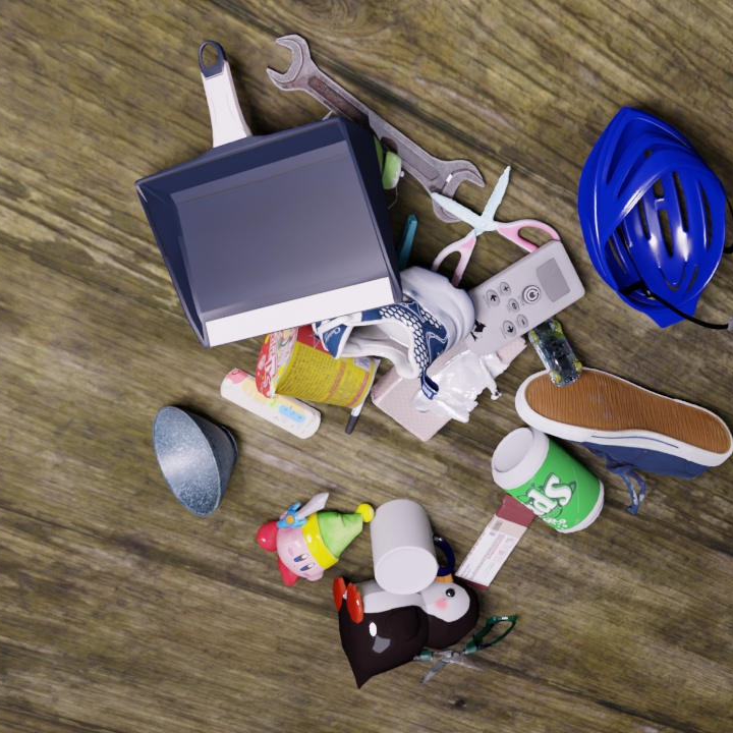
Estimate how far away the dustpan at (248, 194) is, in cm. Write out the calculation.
Edges: (211, 41), (281, 330)
True span across the line of sight ≈ 29.0 cm
Span in the image = √((281 − 211)² + (330 − 41)²) = 297 px
Focal length ≈ 930 px
Depth = focal length × true span ÷ span in the image = 930 × 29.0 ÷ 297 = 90.8 cm
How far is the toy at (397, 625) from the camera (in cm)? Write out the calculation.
Edges: (338, 615), (480, 615)
True span across the line of sight ≈ 18.9 cm
Span in the image = 480 − 338 = 142 px
Depth = focal length × true span ÷ span in the image = 930 × 18.9 ÷ 142 = 123.8 cm
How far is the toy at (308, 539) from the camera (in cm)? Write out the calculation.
Edges: (280, 573), (374, 508)
True span across the line of sight ≈ 14.5 cm
Span in the image = √((374 − 280)² + (573 − 508)²) = 114 px
Depth = focal length × true span ÷ span in the image = 930 × 14.5 ÷ 114 = 118.3 cm
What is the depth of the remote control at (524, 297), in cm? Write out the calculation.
Edges: (464, 339), (575, 269)
True span across the line of sight ≈ 14.8 cm
Span in the image = √((575 − 464)² + (339 − 269)²) = 131 px
Depth = focal length × true span ÷ span in the image = 930 × 14.8 ÷ 131 = 105.1 cm
